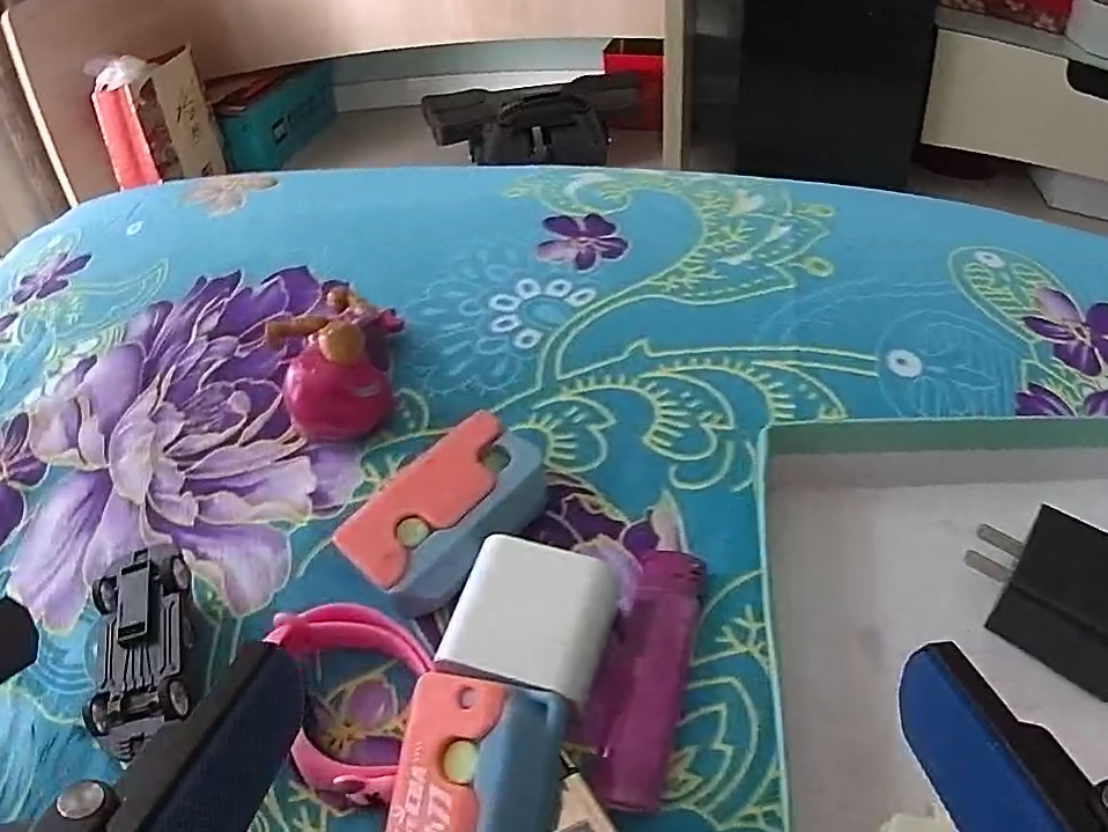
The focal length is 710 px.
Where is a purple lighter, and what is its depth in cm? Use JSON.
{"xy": [652, 680], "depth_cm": 19.0}
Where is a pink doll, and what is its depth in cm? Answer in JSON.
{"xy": [337, 374], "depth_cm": 24.0}
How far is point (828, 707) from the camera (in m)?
0.183
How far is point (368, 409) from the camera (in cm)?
25.0
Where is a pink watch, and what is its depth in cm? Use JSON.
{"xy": [334, 715], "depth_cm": 19.0}
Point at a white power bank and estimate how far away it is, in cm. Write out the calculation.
Position in the image: (533, 611)
Edges: (462, 592), (606, 640)
Size in the image = sqrt((606 - 462)^2 + (640 - 592)^2) = 152 px
True size: about 4.2 cm
Depth = focal length * true size / size in the image = 710 * 4.2 / 152 = 19.6 cm
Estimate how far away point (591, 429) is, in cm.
26.0
